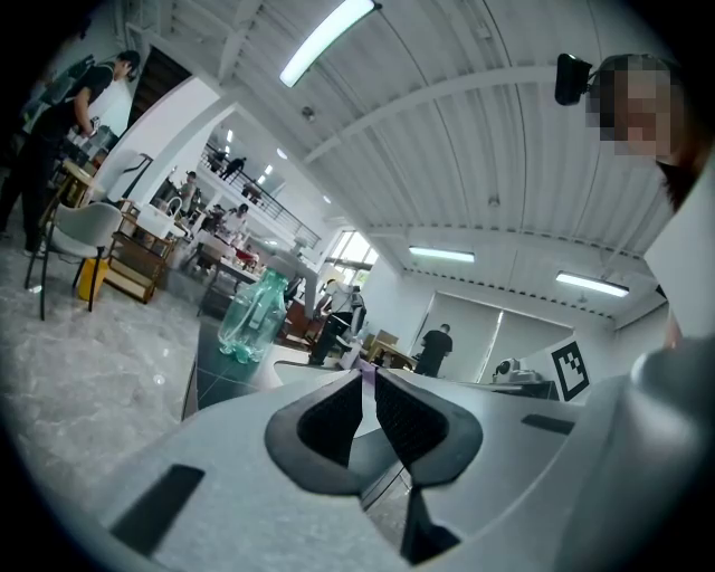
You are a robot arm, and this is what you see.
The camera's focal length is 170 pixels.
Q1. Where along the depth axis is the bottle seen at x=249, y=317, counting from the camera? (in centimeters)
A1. 32.9 centimeters

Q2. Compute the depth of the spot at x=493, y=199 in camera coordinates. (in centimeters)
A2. 164.3 centimeters

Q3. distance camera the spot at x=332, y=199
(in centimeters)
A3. 294.2 centimeters

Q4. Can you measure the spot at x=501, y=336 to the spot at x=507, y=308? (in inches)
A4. 25.7 inches

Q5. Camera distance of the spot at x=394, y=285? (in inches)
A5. 201.6 inches

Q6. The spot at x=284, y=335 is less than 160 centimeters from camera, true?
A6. no

